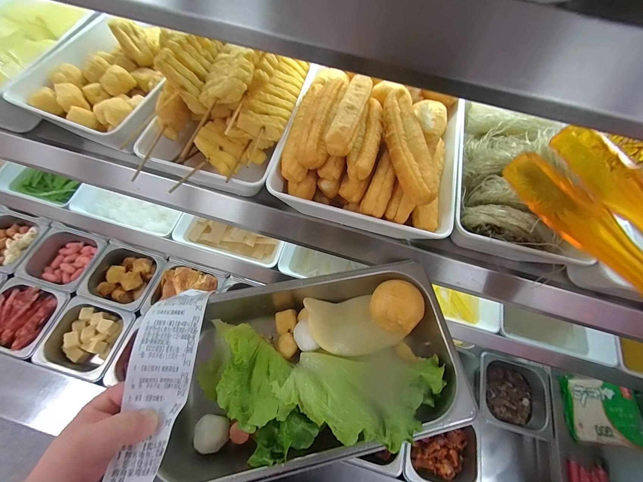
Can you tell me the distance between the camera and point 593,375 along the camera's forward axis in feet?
2.216

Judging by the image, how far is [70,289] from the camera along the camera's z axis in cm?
74.2

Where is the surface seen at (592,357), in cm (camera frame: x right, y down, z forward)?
(48.3, 20.8, 50.9)

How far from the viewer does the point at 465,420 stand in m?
0.282

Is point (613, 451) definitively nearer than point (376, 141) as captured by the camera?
No

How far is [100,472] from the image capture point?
0.784 feet

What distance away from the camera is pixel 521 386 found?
76.5 centimetres

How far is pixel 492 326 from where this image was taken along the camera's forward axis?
1.643 ft

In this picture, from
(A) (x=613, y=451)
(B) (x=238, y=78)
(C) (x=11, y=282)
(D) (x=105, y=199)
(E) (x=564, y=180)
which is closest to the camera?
(E) (x=564, y=180)

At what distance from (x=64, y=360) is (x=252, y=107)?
0.798 meters

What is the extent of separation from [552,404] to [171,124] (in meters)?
0.994

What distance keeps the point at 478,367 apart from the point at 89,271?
1.065 meters

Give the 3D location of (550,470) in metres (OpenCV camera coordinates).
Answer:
(0.537, 0.539, 0.668)

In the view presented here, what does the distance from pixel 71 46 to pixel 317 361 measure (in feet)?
1.672

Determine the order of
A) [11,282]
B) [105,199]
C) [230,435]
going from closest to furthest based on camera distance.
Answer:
[230,435]
[105,199]
[11,282]

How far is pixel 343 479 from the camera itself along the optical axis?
0.609 meters

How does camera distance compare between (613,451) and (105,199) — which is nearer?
(105,199)

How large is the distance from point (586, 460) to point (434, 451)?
1.110 ft

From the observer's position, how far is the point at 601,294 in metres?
0.332

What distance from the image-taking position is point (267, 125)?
314mm

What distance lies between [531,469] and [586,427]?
0.180 meters

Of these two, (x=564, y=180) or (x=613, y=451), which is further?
(x=613, y=451)

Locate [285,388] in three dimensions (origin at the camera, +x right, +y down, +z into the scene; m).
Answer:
(-0.035, 0.146, 0.282)
